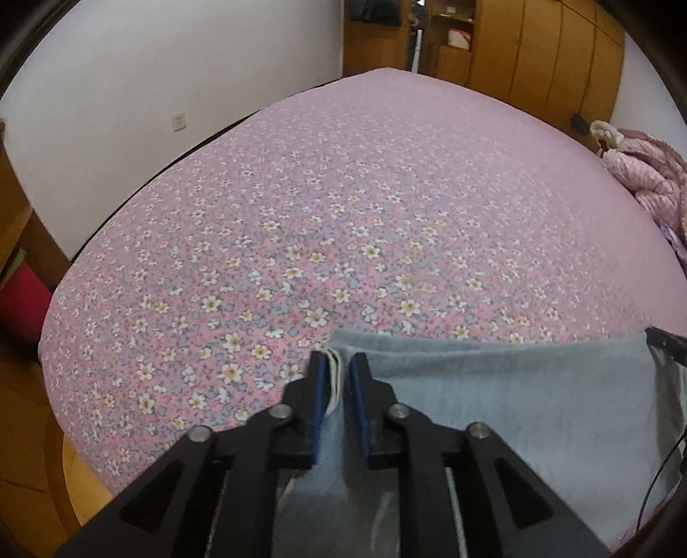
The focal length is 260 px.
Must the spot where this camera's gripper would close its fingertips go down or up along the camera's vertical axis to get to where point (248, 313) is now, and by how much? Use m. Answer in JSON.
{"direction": "up", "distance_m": 0.026}

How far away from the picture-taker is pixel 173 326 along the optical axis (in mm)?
117

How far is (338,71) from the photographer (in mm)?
2085

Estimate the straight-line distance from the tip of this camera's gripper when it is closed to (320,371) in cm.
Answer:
3.2

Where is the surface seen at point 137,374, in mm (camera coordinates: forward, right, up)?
(101, -99, -39)

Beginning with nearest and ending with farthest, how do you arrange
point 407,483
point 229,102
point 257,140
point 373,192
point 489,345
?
point 407,483 < point 489,345 < point 373,192 < point 257,140 < point 229,102

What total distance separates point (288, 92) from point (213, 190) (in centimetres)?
217.2

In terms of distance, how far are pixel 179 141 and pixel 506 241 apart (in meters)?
1.595

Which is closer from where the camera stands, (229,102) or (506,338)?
(506,338)

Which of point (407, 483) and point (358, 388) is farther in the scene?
point (358, 388)

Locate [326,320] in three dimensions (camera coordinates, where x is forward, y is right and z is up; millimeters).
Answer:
(123, -4, -12)

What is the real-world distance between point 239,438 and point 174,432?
50 millimetres

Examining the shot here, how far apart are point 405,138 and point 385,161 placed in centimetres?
7.6

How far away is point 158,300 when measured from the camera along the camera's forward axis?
126 millimetres

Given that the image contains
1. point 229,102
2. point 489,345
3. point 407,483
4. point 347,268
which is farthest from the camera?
point 229,102

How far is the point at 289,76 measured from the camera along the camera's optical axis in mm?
1579

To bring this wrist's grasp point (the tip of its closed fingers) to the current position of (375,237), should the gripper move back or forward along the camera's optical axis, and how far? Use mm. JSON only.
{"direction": "forward", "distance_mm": 25}

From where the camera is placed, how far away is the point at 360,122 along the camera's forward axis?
285mm

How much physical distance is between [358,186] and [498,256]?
0.114 metres

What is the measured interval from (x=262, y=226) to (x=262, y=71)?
2.007 m

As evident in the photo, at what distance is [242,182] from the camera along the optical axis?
19.4 cm

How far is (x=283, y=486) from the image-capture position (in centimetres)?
8.2

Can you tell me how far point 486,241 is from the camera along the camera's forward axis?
15.9 cm

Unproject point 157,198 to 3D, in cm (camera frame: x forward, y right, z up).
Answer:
(18.9, -16.1, 8.8)

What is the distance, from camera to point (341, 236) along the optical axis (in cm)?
15.5

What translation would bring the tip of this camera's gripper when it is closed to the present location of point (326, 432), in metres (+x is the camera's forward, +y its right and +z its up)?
(-0.036, -0.003, -0.019)

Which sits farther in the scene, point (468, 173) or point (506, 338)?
point (468, 173)
